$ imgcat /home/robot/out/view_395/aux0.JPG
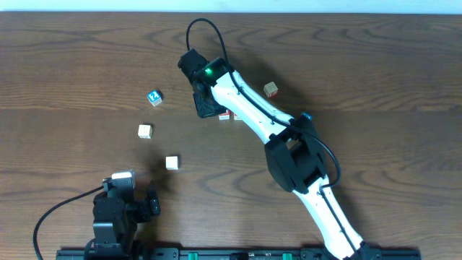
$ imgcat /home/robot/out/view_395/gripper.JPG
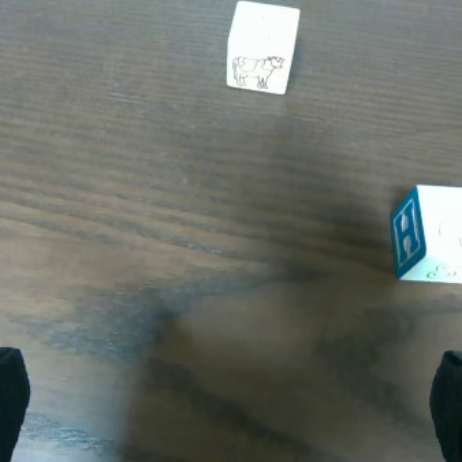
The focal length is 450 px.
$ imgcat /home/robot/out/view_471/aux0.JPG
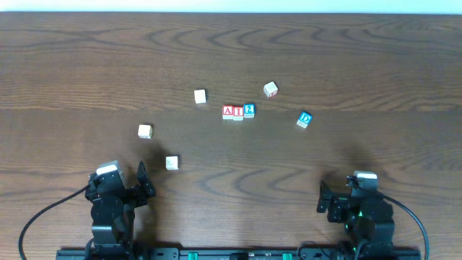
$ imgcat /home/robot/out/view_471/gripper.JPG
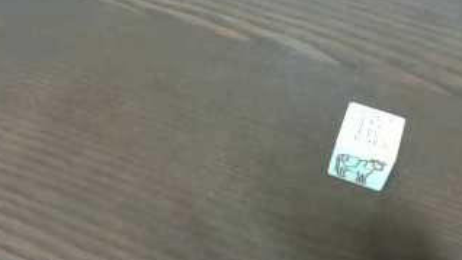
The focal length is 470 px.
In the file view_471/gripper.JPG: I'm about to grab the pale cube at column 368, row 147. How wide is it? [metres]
0.030

